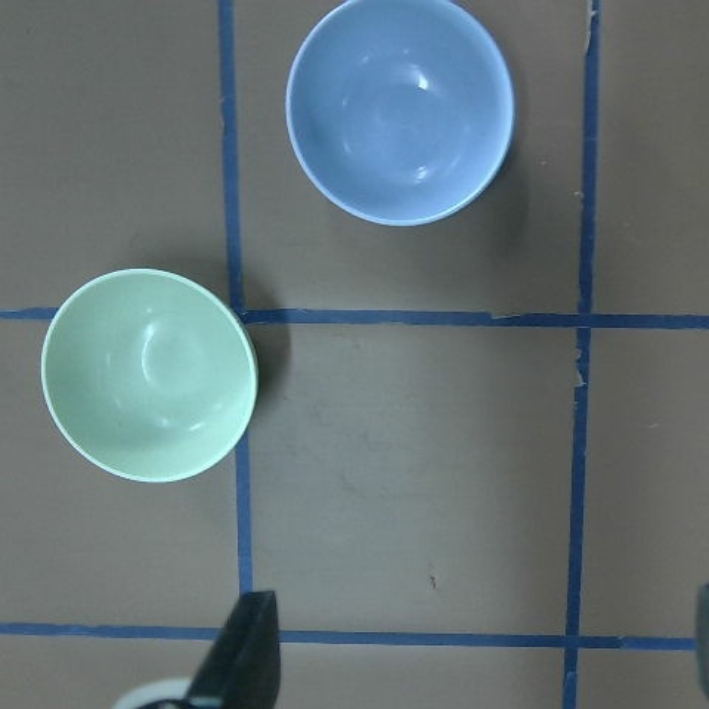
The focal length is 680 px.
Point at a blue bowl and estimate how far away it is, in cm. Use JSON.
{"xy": [399, 108], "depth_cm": 44.5}
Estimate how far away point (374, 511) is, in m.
0.493
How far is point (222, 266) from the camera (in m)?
0.470
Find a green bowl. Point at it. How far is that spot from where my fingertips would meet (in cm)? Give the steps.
Where the fingertips would meet: at (482, 602), depth ~ 16.0 cm
Green bowl: at (149, 374), depth ~ 46.9 cm
Ahead = object depth - fingertip depth = 46.9 - 16.0 = 30.9 cm
Right of the fingertips ~ -20.4 cm
Down from the fingertips ~ -4.6 cm
Distance = sqrt(ahead**2 + right**2 + down**2) = sqrt(30.9**2 + (-20.4)**2 + (-4.6)**2) = 37.3 cm
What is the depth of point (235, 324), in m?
0.417
